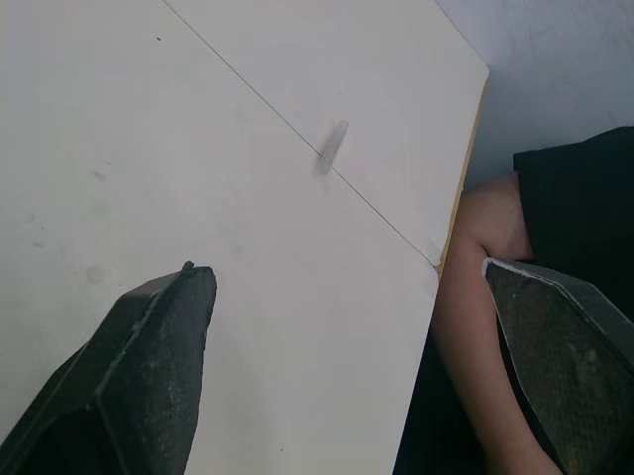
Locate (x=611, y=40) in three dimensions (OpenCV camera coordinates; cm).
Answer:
(37.3, -25.0, 48.6)

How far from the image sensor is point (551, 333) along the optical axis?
0.073m

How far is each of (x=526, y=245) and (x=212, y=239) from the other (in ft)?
1.268

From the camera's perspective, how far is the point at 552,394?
0.073 meters

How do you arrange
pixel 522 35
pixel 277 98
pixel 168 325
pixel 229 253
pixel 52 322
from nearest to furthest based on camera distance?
pixel 168 325 < pixel 52 322 < pixel 229 253 < pixel 277 98 < pixel 522 35

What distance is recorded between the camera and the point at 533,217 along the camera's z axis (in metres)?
0.436

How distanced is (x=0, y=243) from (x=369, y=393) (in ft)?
0.579

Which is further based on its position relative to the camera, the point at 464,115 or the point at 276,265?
the point at 464,115

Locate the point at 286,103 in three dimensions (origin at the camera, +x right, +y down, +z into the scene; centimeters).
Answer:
(-2.1, -8.9, 25.6)

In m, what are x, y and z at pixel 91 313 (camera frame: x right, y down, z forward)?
(-0.083, 0.028, 0.140)

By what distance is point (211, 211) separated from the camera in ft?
0.619

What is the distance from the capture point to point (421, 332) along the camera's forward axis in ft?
0.840

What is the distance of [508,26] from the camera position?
52.6 centimetres

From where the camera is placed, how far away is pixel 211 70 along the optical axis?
0.740ft

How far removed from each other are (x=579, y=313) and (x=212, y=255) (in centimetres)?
14.7

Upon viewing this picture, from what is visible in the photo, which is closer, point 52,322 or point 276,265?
point 52,322

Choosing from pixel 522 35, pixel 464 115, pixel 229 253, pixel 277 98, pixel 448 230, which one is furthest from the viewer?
pixel 522 35

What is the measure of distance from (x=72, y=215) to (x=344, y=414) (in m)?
0.151

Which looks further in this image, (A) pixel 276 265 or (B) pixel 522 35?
(B) pixel 522 35

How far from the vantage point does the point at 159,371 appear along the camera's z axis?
0.065m

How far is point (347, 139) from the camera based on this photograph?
0.283 m

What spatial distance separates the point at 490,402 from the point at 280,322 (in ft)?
0.921
